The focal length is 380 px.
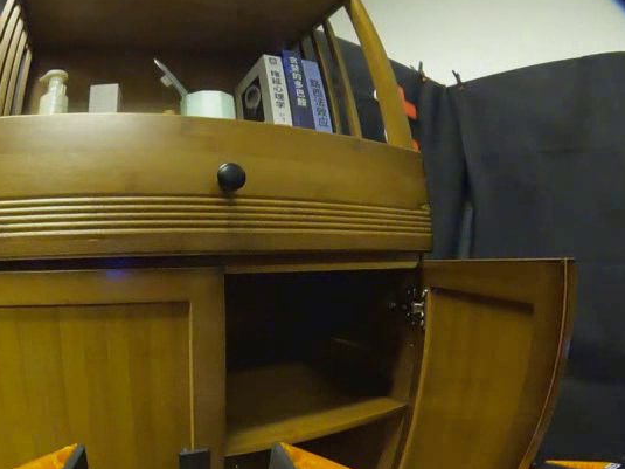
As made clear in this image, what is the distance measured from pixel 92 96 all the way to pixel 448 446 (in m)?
0.74

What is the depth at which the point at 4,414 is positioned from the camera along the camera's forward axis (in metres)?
0.19

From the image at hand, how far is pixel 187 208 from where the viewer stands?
291 millimetres

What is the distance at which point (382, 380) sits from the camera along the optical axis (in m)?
0.47

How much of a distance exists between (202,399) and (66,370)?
125mm

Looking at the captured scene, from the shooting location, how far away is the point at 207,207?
300 mm

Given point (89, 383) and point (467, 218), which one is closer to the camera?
point (89, 383)

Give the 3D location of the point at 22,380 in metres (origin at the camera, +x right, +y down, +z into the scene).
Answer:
(-0.223, 0.132, 0.209)

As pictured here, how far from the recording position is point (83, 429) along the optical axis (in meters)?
0.23

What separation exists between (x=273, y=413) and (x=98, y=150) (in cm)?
37.5

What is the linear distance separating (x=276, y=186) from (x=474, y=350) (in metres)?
0.27

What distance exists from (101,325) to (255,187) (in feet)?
0.62

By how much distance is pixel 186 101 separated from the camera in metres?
0.46

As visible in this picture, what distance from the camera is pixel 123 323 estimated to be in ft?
0.85

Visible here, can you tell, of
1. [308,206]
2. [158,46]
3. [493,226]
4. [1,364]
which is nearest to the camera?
[1,364]

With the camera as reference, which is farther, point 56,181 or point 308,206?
point 308,206

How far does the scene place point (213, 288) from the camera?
0.30 meters

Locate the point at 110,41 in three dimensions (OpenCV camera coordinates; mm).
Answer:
(-351, -458, 580)

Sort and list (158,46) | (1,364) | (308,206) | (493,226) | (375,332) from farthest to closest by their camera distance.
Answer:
(493,226) → (158,46) → (375,332) → (308,206) → (1,364)

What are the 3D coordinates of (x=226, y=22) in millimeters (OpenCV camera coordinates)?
(-119, -463, 602)

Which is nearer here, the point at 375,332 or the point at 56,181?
the point at 56,181

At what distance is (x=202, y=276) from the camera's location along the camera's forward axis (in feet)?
0.97

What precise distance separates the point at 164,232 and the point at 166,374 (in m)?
0.14
